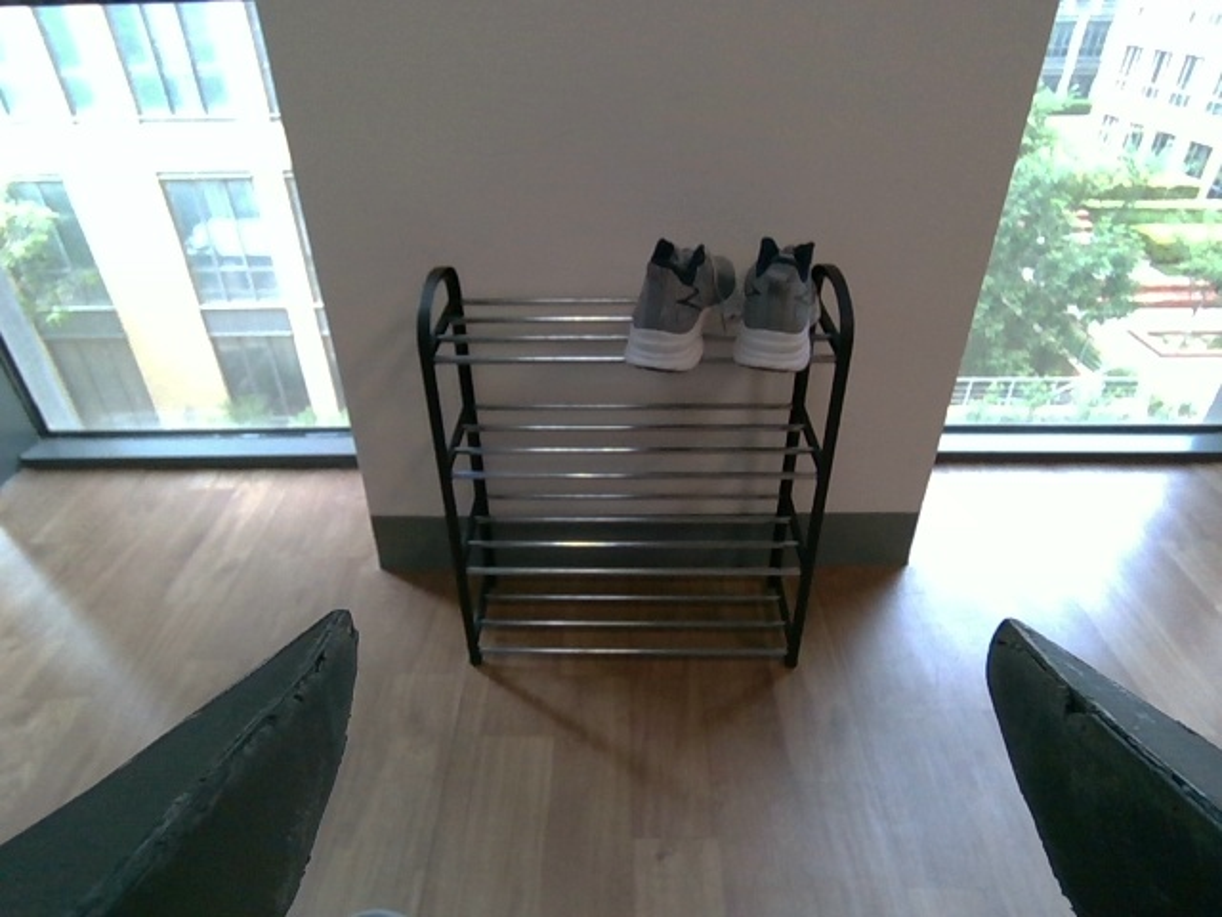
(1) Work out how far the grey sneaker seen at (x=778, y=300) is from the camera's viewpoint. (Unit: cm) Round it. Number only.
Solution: 80
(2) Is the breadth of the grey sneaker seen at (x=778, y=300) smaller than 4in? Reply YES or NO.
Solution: YES
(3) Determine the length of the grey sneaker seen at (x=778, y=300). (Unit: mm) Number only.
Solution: 125
